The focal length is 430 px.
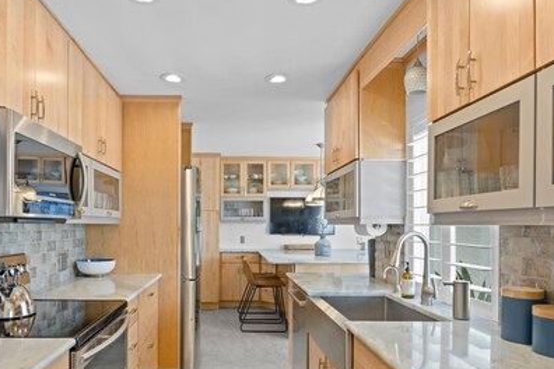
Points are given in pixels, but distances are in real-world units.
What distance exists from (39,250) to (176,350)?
1.40 meters

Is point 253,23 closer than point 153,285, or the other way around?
point 253,23

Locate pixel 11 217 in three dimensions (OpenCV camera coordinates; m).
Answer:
(-1.00, 0.12, 1.50)

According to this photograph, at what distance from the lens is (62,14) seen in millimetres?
2110

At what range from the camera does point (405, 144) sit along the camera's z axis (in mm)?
2919

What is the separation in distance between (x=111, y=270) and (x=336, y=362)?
6.54ft

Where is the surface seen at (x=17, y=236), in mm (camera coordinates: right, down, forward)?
(-1466, 294, 2245)

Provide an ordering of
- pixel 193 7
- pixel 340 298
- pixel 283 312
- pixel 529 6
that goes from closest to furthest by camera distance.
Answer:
pixel 529 6 → pixel 193 7 → pixel 340 298 → pixel 283 312

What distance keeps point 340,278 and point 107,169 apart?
6.23 feet

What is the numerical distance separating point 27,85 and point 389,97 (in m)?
2.13

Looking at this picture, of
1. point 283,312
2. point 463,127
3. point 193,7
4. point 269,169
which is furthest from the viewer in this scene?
point 269,169

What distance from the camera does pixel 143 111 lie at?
3.49 metres

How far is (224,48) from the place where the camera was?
2578 millimetres

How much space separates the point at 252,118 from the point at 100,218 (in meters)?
2.03

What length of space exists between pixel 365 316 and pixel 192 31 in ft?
6.30

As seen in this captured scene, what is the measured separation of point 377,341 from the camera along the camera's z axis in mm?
1544

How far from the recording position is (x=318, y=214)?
6762 mm

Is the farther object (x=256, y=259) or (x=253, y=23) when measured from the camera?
(x=256, y=259)

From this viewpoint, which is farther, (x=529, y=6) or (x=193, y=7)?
(x=193, y=7)

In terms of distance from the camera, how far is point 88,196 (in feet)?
8.42

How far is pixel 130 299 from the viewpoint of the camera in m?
2.32

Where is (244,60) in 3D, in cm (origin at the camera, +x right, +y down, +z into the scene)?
(-22, -79, 278)

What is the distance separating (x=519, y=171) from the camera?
124 cm
